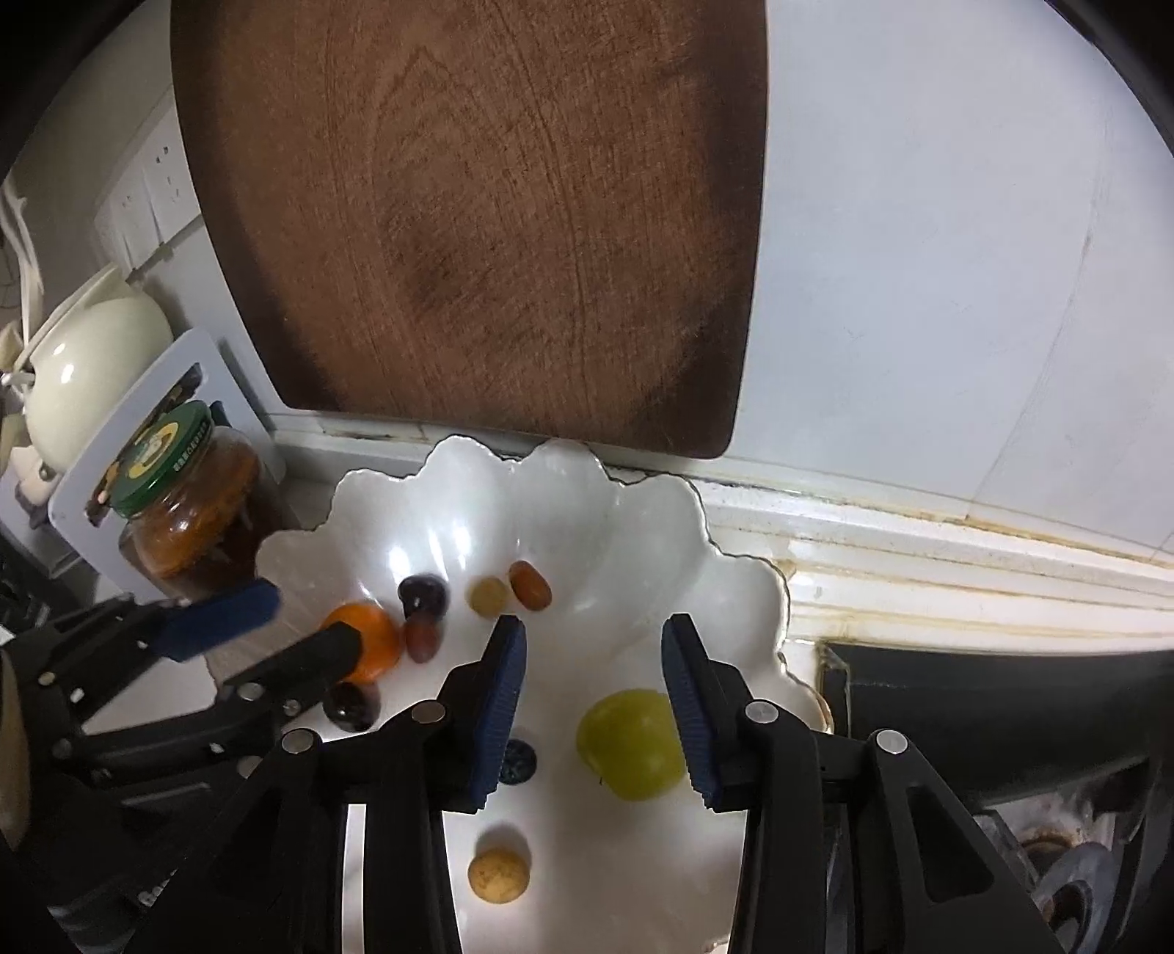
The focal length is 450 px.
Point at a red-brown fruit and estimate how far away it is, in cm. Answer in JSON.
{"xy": [530, 584], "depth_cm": 23.6}
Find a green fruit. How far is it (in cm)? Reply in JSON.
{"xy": [632, 742], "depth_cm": 15.3}
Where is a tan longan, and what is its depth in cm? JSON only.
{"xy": [489, 595], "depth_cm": 24.1}
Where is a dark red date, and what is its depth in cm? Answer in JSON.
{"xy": [424, 639], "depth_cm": 21.8}
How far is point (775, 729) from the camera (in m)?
0.070
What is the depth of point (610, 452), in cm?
23.6
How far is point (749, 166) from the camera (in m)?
0.093
